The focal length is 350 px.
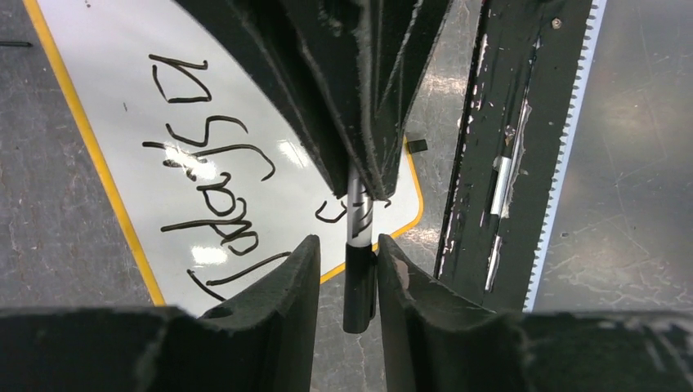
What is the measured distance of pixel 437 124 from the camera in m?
0.412

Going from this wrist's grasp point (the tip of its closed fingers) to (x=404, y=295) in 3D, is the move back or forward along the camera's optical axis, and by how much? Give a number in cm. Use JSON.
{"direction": "back", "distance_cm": 6.4}

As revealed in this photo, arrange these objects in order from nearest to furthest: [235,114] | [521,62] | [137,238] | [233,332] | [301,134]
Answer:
[233,332] → [301,134] → [137,238] → [235,114] → [521,62]

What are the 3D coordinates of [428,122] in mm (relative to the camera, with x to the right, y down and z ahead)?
(89, -87, 412)

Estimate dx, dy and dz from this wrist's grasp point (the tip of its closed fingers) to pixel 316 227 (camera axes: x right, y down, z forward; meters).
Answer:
(-0.029, 0.008, 0.163)

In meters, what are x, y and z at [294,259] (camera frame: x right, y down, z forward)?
(-0.019, 0.020, 0.114)

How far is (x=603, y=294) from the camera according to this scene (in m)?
0.446

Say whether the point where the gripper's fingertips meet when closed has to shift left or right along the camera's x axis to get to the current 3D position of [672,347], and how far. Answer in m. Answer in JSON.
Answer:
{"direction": "right", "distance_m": 0.032}

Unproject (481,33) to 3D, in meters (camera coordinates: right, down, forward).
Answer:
(0.146, -0.185, 0.397)

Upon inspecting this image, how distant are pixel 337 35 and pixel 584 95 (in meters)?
0.438

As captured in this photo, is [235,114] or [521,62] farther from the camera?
[521,62]

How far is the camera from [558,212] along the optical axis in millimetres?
429

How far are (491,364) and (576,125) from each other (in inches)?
18.33

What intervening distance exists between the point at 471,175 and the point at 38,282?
1.823 feet

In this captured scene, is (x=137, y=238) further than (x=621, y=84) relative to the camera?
No

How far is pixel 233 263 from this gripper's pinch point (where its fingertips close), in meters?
0.147

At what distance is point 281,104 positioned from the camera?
0.101m

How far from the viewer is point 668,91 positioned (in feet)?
1.335

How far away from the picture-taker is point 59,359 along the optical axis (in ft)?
0.108

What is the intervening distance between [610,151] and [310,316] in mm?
453

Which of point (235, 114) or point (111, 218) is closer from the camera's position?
point (235, 114)

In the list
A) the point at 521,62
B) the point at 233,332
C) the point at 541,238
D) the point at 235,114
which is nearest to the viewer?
the point at 233,332

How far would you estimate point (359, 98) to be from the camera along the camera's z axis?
0.091 meters

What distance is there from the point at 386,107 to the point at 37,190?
1.645 ft

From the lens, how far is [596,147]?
1.367 ft

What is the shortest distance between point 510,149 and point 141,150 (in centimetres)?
37.6

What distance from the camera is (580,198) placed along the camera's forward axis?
42.6cm
